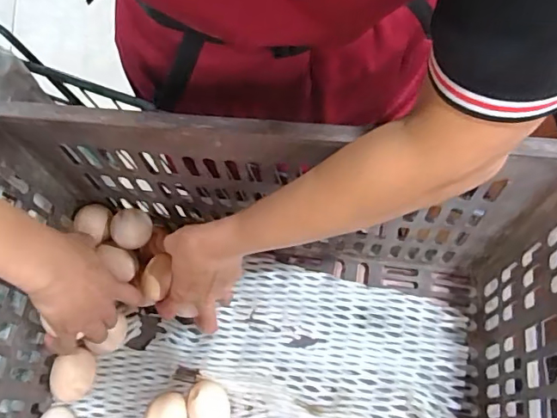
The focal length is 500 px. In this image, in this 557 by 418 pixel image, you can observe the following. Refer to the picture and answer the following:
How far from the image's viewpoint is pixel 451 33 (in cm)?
22.4

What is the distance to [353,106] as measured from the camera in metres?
0.487

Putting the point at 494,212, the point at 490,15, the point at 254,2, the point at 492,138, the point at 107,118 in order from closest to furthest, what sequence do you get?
the point at 490,15 < the point at 492,138 < the point at 254,2 < the point at 107,118 < the point at 494,212

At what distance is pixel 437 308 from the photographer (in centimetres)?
53.5

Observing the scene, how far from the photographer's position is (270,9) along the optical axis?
28.8 cm

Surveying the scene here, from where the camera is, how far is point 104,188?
1.614 feet

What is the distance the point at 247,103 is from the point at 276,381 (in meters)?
0.278

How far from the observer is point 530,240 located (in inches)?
16.63

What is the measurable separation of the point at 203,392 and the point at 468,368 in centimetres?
26.3

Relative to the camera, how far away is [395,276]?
558mm

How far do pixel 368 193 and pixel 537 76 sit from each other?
112mm

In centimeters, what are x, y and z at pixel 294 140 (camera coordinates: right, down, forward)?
(1.1, -4.9, 36.1)

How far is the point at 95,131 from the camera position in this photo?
1.275 feet

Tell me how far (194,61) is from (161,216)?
0.188 m

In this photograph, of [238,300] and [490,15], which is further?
[238,300]

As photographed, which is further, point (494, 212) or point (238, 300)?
point (238, 300)

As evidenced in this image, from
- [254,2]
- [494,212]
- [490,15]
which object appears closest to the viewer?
[490,15]

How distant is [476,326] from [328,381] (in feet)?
0.528

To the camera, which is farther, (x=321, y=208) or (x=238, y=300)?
(x=238, y=300)

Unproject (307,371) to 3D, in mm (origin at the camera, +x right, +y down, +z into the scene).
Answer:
(29, 166, 520)

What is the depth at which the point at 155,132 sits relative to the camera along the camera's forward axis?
0.376 m

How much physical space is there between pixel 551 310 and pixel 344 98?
0.237 metres

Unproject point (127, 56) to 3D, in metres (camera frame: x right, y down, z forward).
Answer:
(-0.144, -0.145, 0.473)
